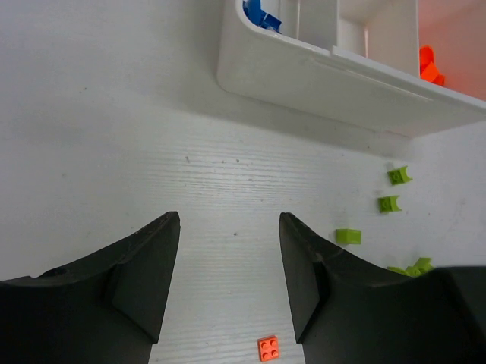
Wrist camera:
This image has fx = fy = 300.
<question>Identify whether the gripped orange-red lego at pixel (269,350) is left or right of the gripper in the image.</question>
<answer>right</answer>
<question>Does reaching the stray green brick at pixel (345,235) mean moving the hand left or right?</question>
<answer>right</answer>
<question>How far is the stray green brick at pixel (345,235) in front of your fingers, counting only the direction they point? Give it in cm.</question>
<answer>5.4 cm</answer>
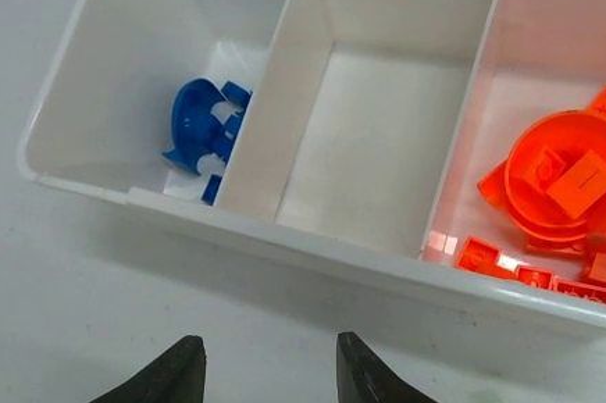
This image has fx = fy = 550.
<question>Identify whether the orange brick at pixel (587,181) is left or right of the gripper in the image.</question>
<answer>right</answer>
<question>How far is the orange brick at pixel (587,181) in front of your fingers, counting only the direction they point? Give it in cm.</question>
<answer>8.1 cm</answer>
